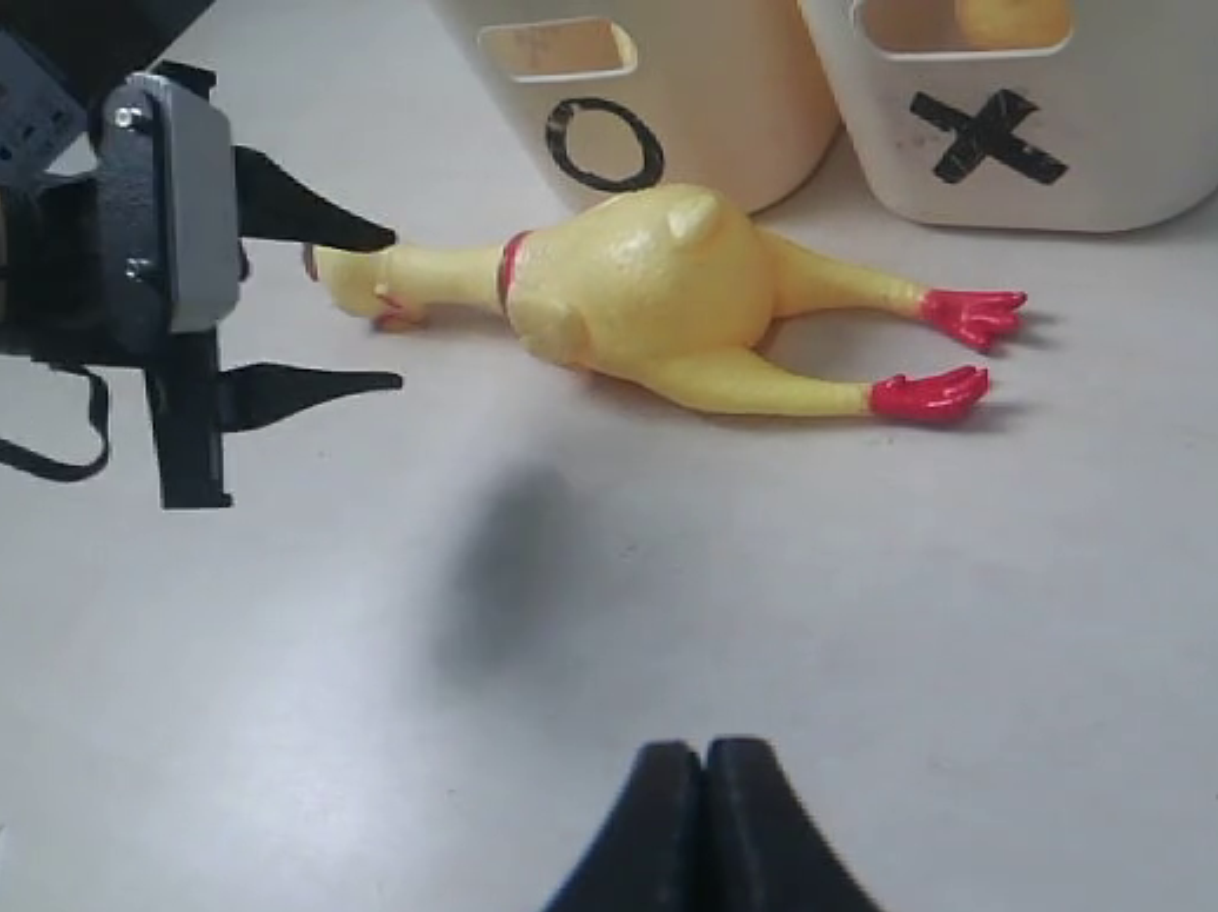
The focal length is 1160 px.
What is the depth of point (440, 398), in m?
0.567
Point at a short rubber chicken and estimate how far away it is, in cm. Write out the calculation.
Pixel: (657, 287)
Endpoints: (637, 385), (689, 187)
Span in pixels = √((689 − 637)² + (385 − 187)²) = 205 px
True span ≈ 8.3 cm
Depth = focal length × true span ÷ span in pixels = 1160 × 8.3 ÷ 205 = 47.0 cm
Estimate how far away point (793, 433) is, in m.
0.470
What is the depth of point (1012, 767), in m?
0.356
